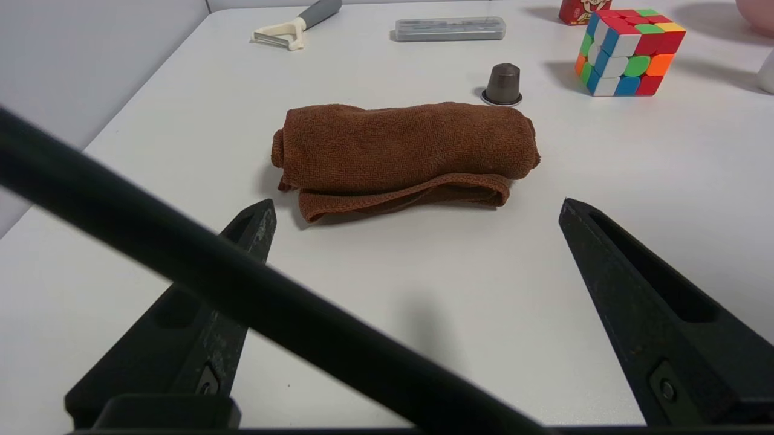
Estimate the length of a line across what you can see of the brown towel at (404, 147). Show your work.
Actual span ≈ 6.3 cm
Edges: (401, 107), (409, 206)
Span in pixels = sqrt((409 - 401)^2 + (206 - 107)^2) = 99 px
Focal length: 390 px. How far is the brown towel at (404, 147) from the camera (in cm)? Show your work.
Depth = focal length * actual span / span in pixels = 390 * 6.3 / 99 = 24.8 cm
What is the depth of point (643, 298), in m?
0.084
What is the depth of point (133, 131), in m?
0.331
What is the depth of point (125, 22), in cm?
37.5
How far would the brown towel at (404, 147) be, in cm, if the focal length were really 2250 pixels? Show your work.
Depth = focal length * actual span / span in pixels = 2250 * 6.3 / 99 = 143.2 cm
